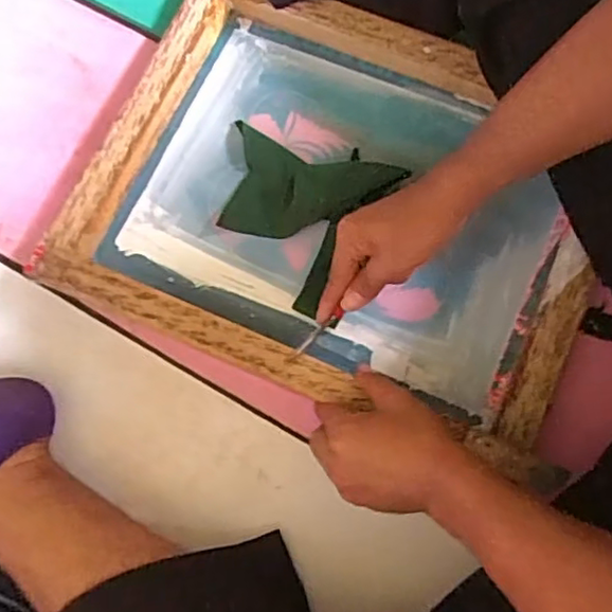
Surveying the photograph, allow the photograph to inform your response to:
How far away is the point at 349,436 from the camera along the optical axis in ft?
1.669

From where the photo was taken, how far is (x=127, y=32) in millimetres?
703

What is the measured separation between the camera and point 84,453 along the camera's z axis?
621mm

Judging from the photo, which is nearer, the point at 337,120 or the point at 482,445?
the point at 482,445

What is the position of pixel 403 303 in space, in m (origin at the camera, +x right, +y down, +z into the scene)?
(0.092, -0.003, 0.619)

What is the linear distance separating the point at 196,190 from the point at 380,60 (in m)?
0.222

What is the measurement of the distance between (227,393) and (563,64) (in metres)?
0.392

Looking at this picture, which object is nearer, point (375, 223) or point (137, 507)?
point (375, 223)

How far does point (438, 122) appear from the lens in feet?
2.106

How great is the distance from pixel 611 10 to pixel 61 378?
53.3 centimetres

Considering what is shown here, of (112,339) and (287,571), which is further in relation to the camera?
(112,339)

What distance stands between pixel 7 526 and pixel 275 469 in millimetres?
213

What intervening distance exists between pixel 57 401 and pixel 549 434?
436 millimetres

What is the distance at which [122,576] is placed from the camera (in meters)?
0.523

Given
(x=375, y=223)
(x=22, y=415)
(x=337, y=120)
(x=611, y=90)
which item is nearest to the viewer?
(x=611, y=90)

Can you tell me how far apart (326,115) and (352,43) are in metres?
0.074

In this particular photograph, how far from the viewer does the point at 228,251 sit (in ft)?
2.116

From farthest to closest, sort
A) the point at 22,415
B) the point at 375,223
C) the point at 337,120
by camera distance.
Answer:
the point at 337,120 > the point at 22,415 > the point at 375,223

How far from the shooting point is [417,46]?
631 mm

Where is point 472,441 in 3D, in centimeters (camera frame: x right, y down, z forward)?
(13.7, 11.1, 54.6)

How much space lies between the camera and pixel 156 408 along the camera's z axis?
622 mm

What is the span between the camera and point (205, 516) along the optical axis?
0.599 metres

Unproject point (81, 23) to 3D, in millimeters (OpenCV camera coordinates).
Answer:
(-236, -297, 708)
